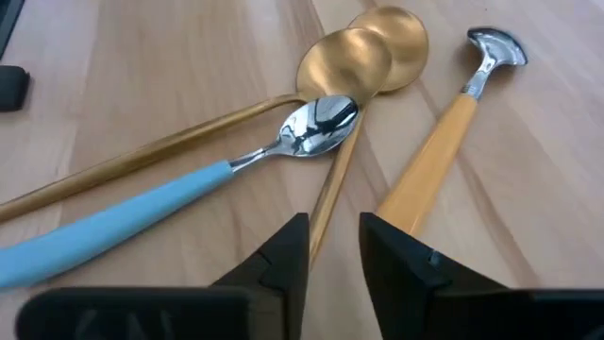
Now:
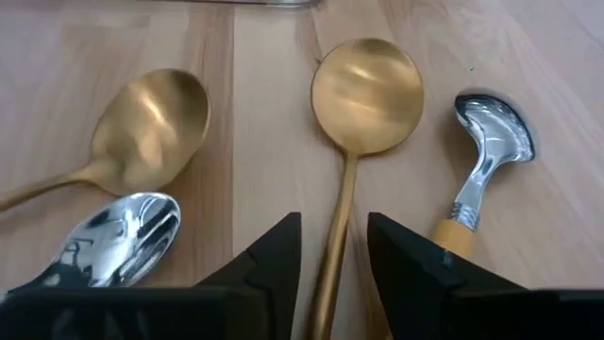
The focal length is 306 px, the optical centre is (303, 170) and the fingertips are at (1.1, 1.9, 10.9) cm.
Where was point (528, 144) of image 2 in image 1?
[522, 55]
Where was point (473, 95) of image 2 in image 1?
[481, 29]
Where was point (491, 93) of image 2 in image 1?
[495, 27]
